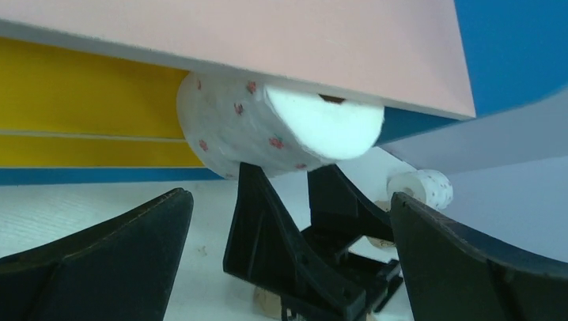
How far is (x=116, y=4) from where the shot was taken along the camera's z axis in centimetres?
12.7

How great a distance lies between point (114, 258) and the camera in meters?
0.092

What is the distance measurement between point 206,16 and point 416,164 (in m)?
0.890

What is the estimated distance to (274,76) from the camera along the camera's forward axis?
0.548ft

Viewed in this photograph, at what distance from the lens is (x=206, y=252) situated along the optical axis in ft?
1.788

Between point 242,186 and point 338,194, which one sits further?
point 338,194

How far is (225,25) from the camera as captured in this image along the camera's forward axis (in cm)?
15.4

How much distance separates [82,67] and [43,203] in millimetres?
284

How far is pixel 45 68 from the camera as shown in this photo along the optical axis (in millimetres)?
225

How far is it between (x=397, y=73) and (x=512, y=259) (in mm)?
180

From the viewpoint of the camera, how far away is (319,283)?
201mm

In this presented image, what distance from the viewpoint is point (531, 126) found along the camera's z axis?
659 mm

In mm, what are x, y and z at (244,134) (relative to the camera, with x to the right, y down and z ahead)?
(-24, -16, 211)

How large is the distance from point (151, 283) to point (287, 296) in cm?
11.8

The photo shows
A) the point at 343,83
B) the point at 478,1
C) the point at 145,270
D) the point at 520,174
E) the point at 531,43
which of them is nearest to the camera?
the point at 145,270

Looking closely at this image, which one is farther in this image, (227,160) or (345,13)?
(227,160)

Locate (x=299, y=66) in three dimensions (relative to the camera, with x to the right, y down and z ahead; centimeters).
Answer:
(0.8, -4.9, 17.7)

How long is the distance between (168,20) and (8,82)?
141 mm

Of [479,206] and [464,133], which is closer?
[464,133]

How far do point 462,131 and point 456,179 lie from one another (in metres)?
0.248

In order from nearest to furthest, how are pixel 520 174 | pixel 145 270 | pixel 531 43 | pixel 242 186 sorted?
pixel 145 270
pixel 242 186
pixel 531 43
pixel 520 174

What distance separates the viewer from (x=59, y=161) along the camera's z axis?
336mm

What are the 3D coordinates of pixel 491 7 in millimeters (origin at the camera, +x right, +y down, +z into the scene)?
(181, -133, 286)
